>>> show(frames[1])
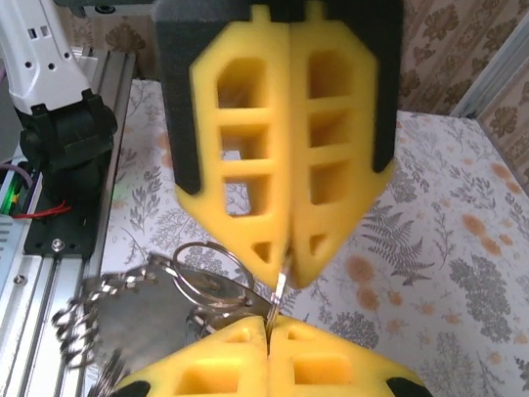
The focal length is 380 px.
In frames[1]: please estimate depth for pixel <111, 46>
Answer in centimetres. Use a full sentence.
The camera is separated from pixel <111, 46> by 66.8 centimetres.

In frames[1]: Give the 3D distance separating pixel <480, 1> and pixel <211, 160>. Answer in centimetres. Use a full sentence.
The straight-line distance between pixel <480, 1> and pixel <211, 160> is 80.4 centimetres.

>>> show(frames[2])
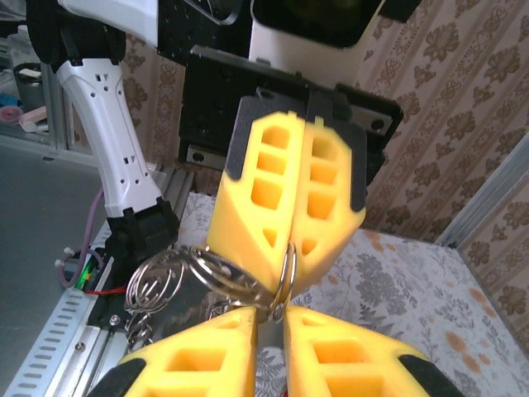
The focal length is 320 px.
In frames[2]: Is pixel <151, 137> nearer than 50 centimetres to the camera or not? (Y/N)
N

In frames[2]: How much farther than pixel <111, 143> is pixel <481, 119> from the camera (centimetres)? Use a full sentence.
Pixel <481, 119> is farther from the camera than pixel <111, 143> by 30.8 centimetres.

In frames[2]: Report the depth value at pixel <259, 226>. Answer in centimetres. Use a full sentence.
Pixel <259, 226> is at a depth of 9.8 centimetres.

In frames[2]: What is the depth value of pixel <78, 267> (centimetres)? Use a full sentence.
From where the picture was taken, pixel <78, 267> is about 49.8 centimetres away.

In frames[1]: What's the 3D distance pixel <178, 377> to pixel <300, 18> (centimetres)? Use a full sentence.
The distance separating pixel <178, 377> and pixel <300, 18> is roughly 7.0 centimetres.

